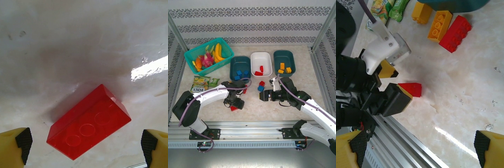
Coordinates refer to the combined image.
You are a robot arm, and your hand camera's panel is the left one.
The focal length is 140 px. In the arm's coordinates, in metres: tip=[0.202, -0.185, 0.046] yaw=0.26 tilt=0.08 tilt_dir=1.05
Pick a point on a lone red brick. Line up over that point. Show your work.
Lone red brick: at (89, 128)
Where the gripper would land: (85, 123)
Error right in the image ≈ 0.004 m
Error up in the image ≈ -0.005 m
Image right, in the arm's axes = (cos(yaw), sin(yaw)) = (cos(0.26), sin(0.26)) = (0.966, 0.257)
Image up, in the arm's axes = (-sin(yaw), cos(yaw)) = (-0.257, 0.966)
Move = error right × image right + error up × image up = 0.004 × (0.966, 0.257) + (-0.005) × (-0.257, 0.966) = (0.005, -0.004) m
Goal = tip + move = (0.202, -0.185) + (0.005, -0.004) = (0.207, -0.189) m
Distance to move = √(0.005² + (-0.004)²) = 0.006 m
Already lined up (within 0.02 m)? 0.006 < 0.02, so yes
